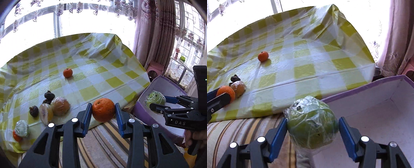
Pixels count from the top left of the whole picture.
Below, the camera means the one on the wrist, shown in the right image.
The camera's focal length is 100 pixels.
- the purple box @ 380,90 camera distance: 233 millimetres.
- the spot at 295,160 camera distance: 133 millimetres.
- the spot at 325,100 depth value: 202 millimetres.
